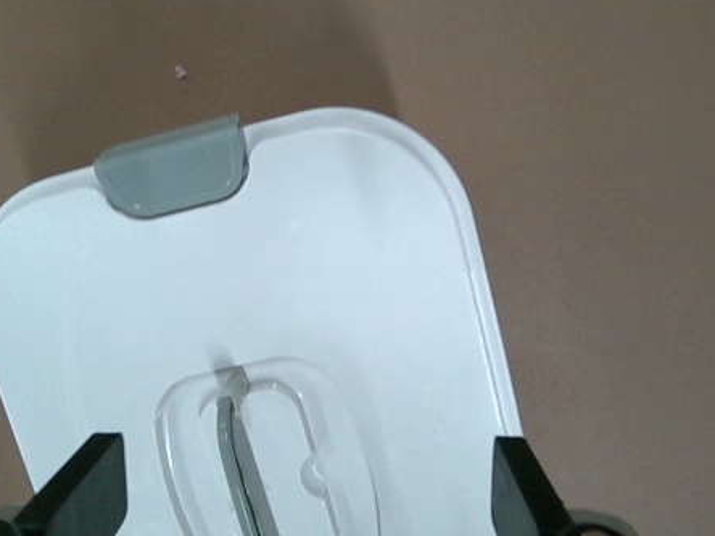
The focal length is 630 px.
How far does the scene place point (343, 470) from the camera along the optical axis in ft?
0.95

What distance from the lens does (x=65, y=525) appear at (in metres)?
0.12

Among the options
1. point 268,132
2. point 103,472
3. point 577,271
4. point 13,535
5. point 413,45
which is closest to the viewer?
point 13,535

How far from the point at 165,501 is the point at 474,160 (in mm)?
266

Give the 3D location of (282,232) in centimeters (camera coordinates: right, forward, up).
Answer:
(-3.1, 26.2, 1.5)

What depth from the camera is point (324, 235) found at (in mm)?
262

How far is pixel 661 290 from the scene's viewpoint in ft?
1.36

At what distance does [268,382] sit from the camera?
0.28 meters

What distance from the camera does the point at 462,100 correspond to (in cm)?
39.4

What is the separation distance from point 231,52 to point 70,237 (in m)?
0.18

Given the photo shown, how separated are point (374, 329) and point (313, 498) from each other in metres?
0.09

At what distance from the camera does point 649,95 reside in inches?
15.25

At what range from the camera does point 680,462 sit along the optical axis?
44.3 cm

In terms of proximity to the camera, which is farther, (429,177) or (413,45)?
(413,45)

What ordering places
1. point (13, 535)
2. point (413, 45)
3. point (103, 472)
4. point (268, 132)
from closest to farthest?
point (13, 535), point (103, 472), point (268, 132), point (413, 45)

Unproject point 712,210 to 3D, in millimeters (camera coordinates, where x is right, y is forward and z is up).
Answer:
(229, 402, 38)

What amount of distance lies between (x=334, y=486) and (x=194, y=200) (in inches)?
5.71

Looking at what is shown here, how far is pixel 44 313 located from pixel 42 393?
40 mm

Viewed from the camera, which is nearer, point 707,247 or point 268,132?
point 268,132

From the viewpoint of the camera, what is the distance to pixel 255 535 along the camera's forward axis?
0.942ft

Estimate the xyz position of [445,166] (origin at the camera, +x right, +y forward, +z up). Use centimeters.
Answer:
(3.6, 25.6, 4.2)

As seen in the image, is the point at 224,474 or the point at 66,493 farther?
the point at 224,474

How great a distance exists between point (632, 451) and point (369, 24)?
1.118ft
